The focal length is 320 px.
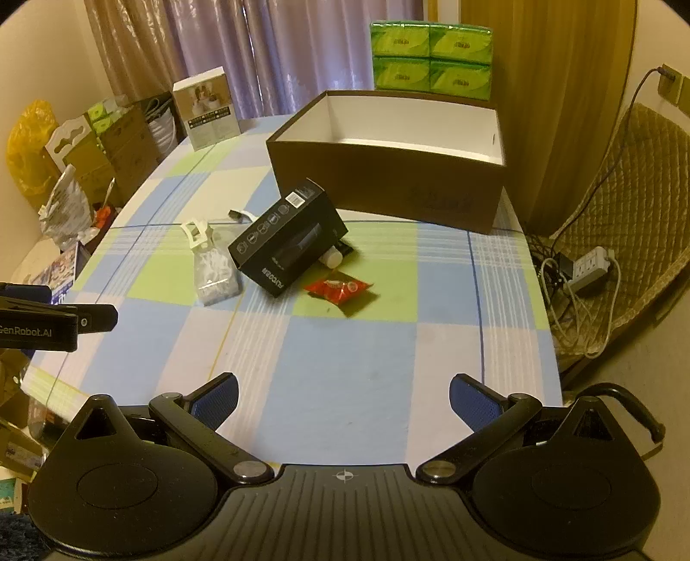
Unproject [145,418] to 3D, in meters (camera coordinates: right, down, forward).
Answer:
(-0.057, 0.034, 0.075)

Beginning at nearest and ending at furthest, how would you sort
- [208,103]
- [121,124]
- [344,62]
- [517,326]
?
[517,326] → [208,103] → [121,124] → [344,62]

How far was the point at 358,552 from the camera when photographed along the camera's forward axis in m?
0.038

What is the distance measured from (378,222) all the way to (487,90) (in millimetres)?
413

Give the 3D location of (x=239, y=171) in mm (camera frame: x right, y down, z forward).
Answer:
(-213, -262, 605)

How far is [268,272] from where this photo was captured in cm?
36.5

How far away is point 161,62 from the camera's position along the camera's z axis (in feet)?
3.867

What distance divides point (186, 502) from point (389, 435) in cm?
26.9

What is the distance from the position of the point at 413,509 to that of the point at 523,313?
363 mm

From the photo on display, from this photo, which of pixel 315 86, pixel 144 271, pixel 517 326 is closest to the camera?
pixel 517 326

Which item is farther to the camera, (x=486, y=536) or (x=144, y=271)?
(x=144, y=271)

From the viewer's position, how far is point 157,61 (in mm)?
1190

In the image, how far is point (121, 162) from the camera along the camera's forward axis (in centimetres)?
104.9

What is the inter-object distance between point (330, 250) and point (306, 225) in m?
0.059

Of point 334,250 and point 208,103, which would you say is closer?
point 334,250

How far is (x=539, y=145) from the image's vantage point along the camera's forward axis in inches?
27.80

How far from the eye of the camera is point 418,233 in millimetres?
444

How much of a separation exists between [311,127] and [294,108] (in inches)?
45.70

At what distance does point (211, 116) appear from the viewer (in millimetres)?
651

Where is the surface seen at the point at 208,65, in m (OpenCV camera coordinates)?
(-0.708, -1.225, 1.253)

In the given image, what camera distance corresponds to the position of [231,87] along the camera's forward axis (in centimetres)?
136.0

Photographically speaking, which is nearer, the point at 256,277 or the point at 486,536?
the point at 486,536

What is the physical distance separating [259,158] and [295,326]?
1.445 ft
